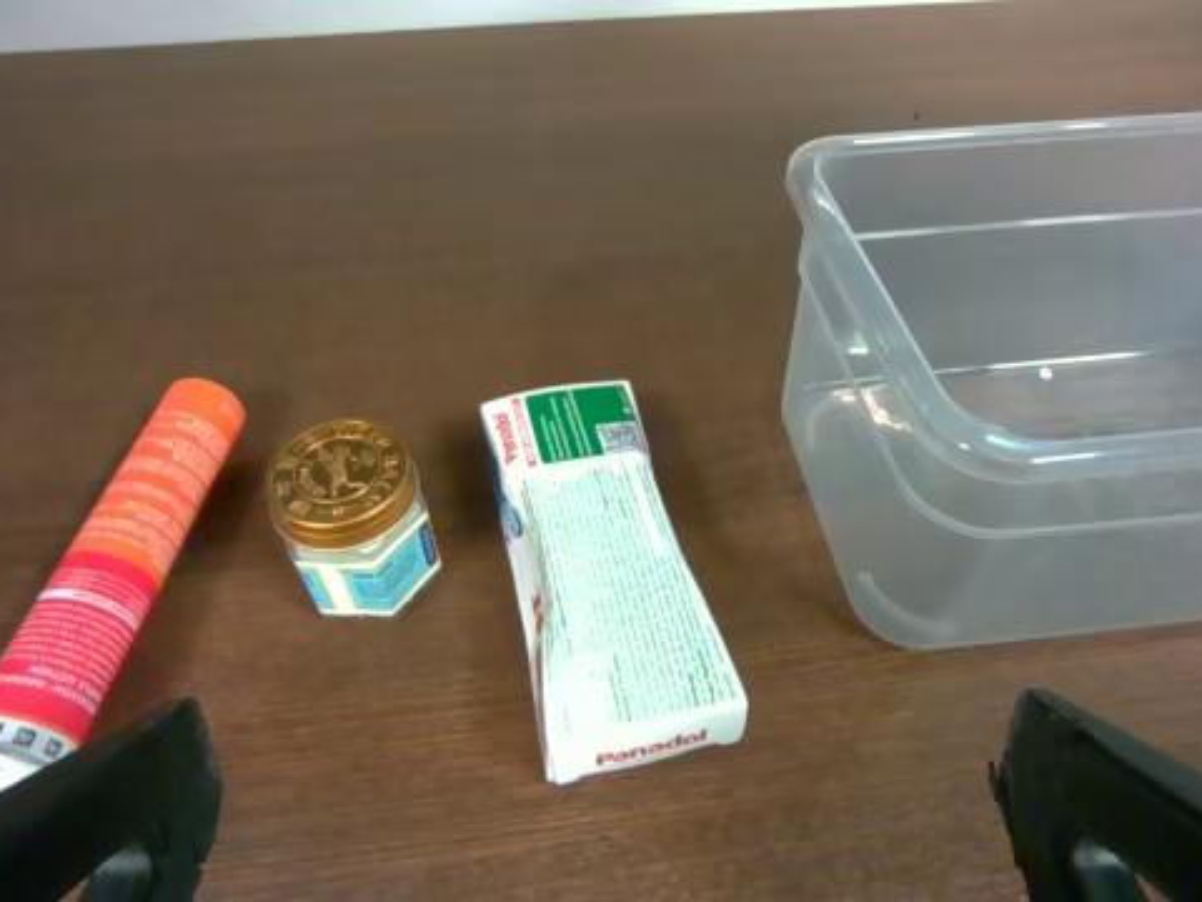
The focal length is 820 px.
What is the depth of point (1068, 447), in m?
0.171
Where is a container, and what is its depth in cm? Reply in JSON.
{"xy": [1100, 417], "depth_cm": 30.7}
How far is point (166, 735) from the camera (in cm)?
8.6
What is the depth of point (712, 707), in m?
0.205
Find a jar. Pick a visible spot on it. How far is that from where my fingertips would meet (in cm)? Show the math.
Where the fingertips would meet: at (609, 740), depth: about 9.5 cm
Jar: at (349, 512), depth: about 21.6 cm
Forward = object depth - fingertip depth = 21.6 - 9.5 = 12.1 cm
Right of the fingertips: about -7.0 cm
Down from the fingertips: about -1.8 cm
Total distance = sqrt(forward^2 + right^2 + down^2) = sqrt(12.1^2 + (-7.0)^2 + (-1.8)^2) = 14.1 cm
